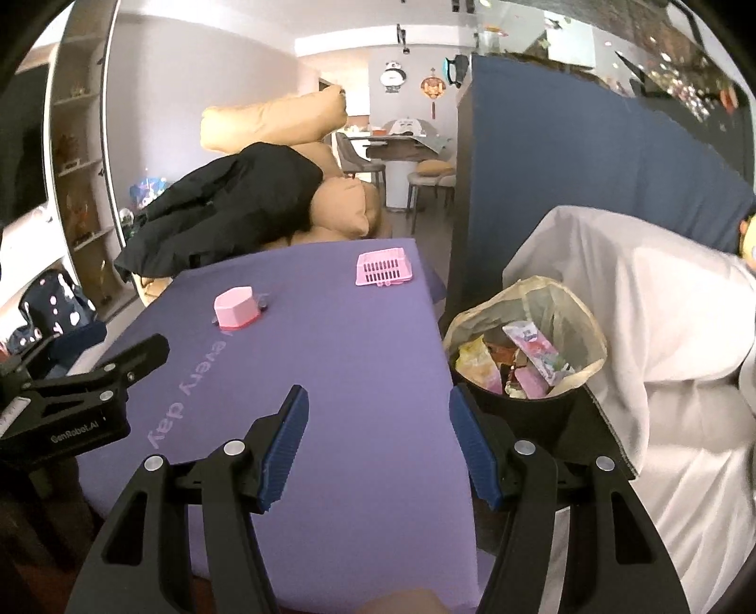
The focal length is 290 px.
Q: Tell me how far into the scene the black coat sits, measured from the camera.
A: 70.3 centimeters
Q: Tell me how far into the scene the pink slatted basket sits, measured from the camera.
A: 41.4 centimeters
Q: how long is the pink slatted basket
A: 7.7 centimeters
